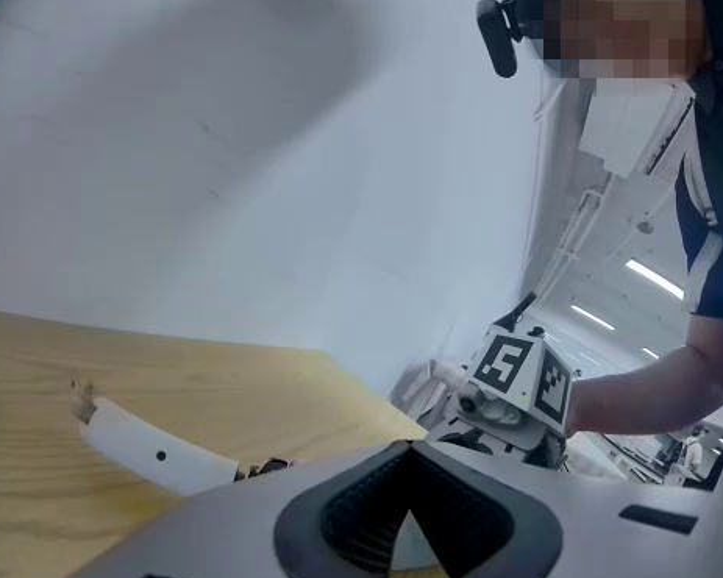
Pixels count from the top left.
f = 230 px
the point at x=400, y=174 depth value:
48.2 centimeters.
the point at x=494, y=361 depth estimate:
18.7 centimeters.
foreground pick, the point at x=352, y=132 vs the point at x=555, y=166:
The point at x=352, y=132.
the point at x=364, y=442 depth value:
27.3 centimeters.
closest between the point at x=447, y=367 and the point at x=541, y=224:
The point at x=447, y=367.
